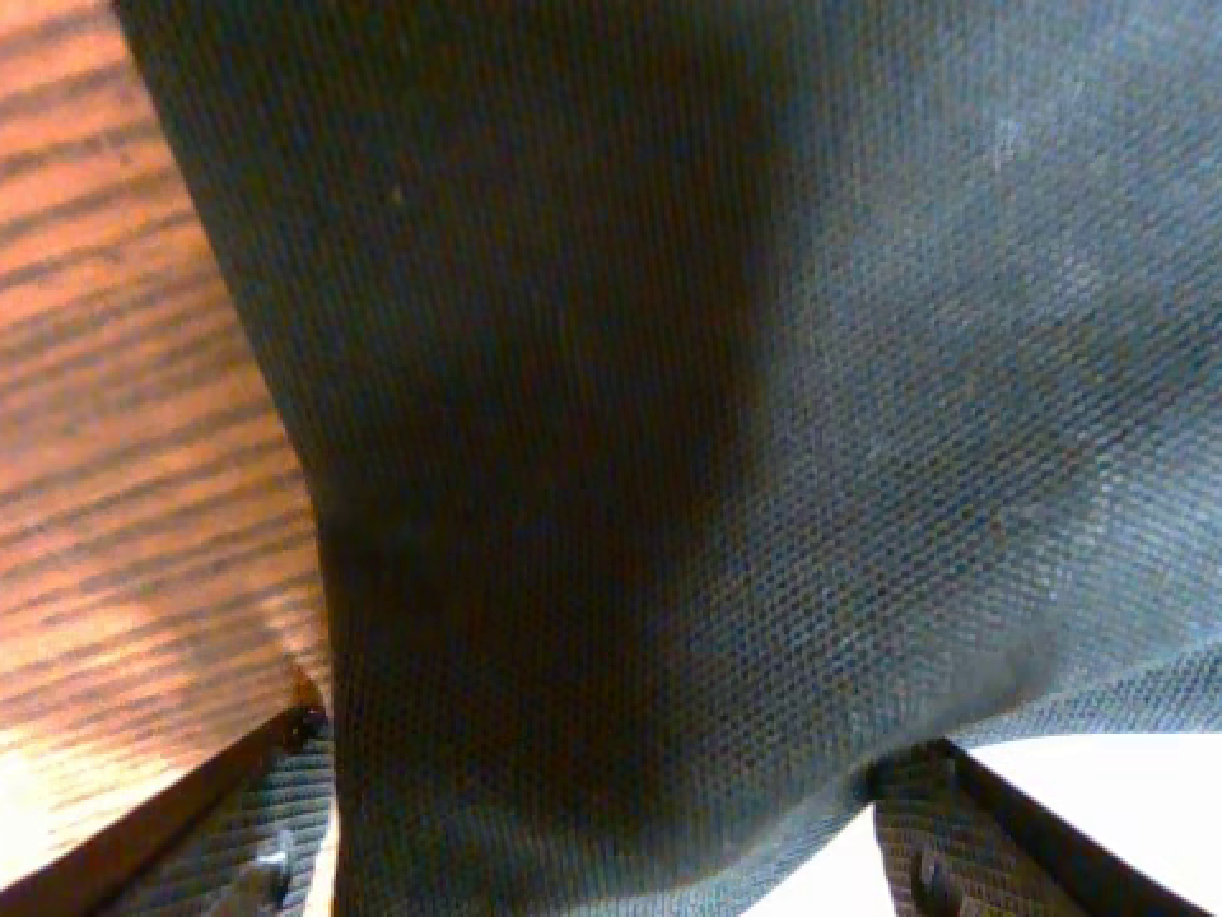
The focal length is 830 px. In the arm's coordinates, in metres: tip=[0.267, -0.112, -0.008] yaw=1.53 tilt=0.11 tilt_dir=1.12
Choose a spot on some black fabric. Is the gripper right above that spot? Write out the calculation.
Black fabric: pixel (838, 332)
Spot straight below the gripper: (602, 753)
Offset right in the picture ≈ 0.020 m
Offset up in the picture ≈ 0.052 m
Picture right, in the arm's axes = (cos(yaw), sin(yaw)) = (cos(1.53), sin(1.53)) = (0.041, 0.999)
Picture up, in the arm's axes = (-sin(yaw), cos(yaw)) = (-0.999, 0.041)
Move = offset right × picture right + offset up × picture up = 0.020 × (0.041, 0.999) + 0.052 × (-0.999, 0.041) = (-0.051, 0.022) m
Target = tip + move = (0.267, -0.112) + (-0.051, 0.022) = (0.216, -0.090) m
Length of the move = √((-0.051)² + 0.022²) = 0.056 m
Lined up (within 0.02 m)? 0.056 ≥ 0.02, so no
